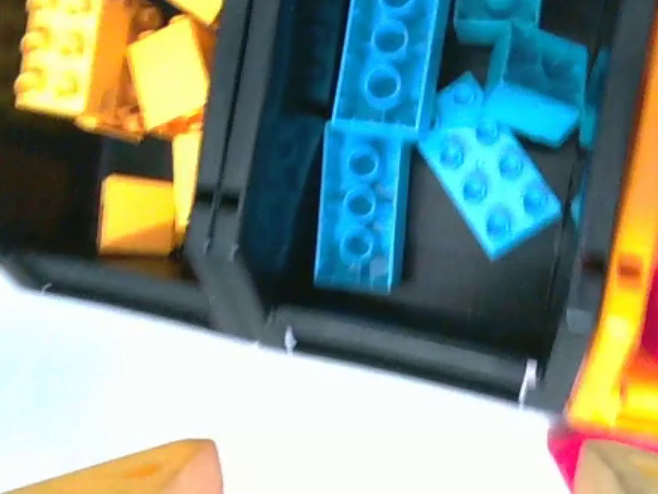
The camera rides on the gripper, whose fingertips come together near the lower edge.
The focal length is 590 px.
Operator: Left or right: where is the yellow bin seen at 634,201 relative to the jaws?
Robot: right
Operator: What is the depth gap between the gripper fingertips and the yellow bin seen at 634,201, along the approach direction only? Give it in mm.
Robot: 81 millimetres
